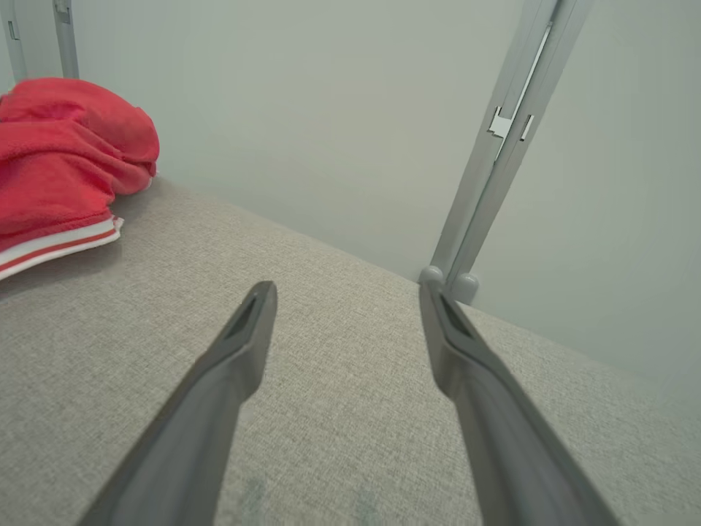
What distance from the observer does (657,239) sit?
470 mm

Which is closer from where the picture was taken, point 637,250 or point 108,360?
point 108,360

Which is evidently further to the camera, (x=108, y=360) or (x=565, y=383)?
(x=565, y=383)

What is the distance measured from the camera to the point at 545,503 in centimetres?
5.3

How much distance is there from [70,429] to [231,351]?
4.86 inches

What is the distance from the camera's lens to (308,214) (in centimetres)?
67.6

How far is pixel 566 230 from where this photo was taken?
513 millimetres

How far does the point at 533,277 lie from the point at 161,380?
53.7cm

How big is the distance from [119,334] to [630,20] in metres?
0.58

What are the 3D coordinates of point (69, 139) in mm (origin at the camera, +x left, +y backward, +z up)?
(170, -205, 75)

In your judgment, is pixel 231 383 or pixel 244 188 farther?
pixel 244 188

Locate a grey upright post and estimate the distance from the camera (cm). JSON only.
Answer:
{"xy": [496, 145], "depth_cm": 50.1}

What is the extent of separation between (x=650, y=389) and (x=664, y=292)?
30.6 centimetres

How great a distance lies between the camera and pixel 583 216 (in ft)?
1.63

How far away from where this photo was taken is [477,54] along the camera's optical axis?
46.6 cm

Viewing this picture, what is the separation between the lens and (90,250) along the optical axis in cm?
24.4

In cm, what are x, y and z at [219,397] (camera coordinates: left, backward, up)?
(2.5, -6.8, -2.6)

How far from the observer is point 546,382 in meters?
0.24
